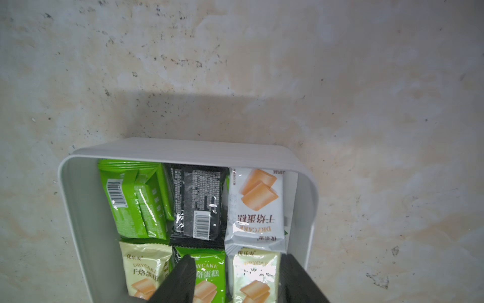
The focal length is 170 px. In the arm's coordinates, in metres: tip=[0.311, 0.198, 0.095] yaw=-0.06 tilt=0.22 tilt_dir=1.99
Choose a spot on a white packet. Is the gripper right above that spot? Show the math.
White packet: at (256, 206)
Going straight down, the gripper lands at: (246, 205)
Error right in the picture ≈ 0.009 m
Error up in the picture ≈ 0.000 m
Picture right, in the arm's axes = (cos(yaw), sin(yaw)) = (cos(-0.06), sin(-0.06)) = (0.998, -0.060)
Picture up, in the arm's axes = (-sin(yaw), cos(yaw)) = (0.060, 0.998)
Move = error right × picture right + error up × picture up = 0.009 × (0.998, -0.060) + 0.000 × (0.060, 0.998) = (0.009, -0.001) m
Target = tip + move = (0.311, 0.198) + (0.009, -0.001) = (0.320, 0.197) m
Length of the move = √(0.009² + (-0.001)²) = 0.009 m
Lined up (within 0.02 m)? 0.009 < 0.02, so yes
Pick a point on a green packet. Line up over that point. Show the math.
Green packet: at (209, 293)
Going straight down, the gripper lands at: (246, 205)
Error right in the picture ≈ -0.035 m
Error up in the picture ≈ -0.088 m
Picture right, in the arm's axes = (cos(yaw), sin(yaw)) = (cos(-0.06), sin(-0.06)) = (0.998, -0.060)
Picture up, in the arm's axes = (-sin(yaw), cos(yaw)) = (0.060, 0.998)
Move = error right × picture right + error up × picture up = -0.035 × (0.998, -0.060) + (-0.088) × (0.060, 0.998) = (-0.040, -0.086) m
Target = tip + move = (0.311, 0.198) + (-0.040, -0.086) = (0.271, 0.112) m
Length of the move = √((-0.040)² + (-0.086)²) = 0.095 m
Lined up to begin with (within 0.02 m)? 0.095 ≥ 0.02, so no
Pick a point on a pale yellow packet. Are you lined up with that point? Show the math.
Pale yellow packet: at (145, 258)
Going straight down, the gripper lands at: (246, 205)
Error right in the picture ≈ -0.097 m
Error up in the picture ≈ -0.056 m
Picture right, in the arm's axes = (cos(yaw), sin(yaw)) = (cos(-0.06), sin(-0.06)) = (0.998, -0.060)
Picture up, in the arm's axes = (-sin(yaw), cos(yaw)) = (0.060, 0.998)
Move = error right × picture right + error up × picture up = -0.097 × (0.998, -0.060) + (-0.056) × (0.060, 0.998) = (-0.100, -0.050) m
Target = tip + move = (0.311, 0.198) + (-0.100, -0.050) = (0.211, 0.148) m
Length of the move = √((-0.100)² + (-0.050)²) = 0.112 m
Lined up (within 0.02 m)? 0.112 ≥ 0.02, so no
